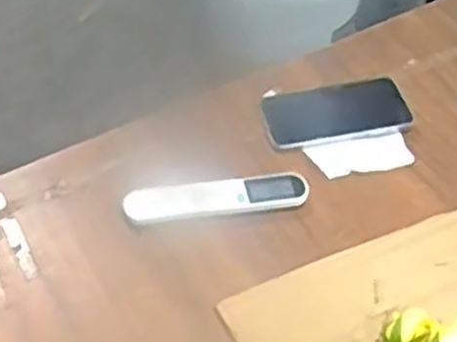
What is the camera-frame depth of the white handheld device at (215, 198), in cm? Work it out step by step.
Edges: (123, 209), (309, 188)
Real size parallel to the image plane ≈ 17.9 cm
Size in the image = √((309 − 123)² + (209 − 188)²) = 187 px
Focal length ≈ 780 px
Distance from the camera = focal length × real size ÷ size in the image = 780 × 17.9 ÷ 187 = 74.7 cm
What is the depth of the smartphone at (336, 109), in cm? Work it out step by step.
Edges: (266, 125), (405, 102)
Real size parallel to the image plane ≈ 15.2 cm
Size in the image = √((405 − 266)² + (125 − 102)²) = 141 px
Distance from the camera = focal length × real size ÷ size in the image = 780 × 15.2 ÷ 141 = 84.1 cm
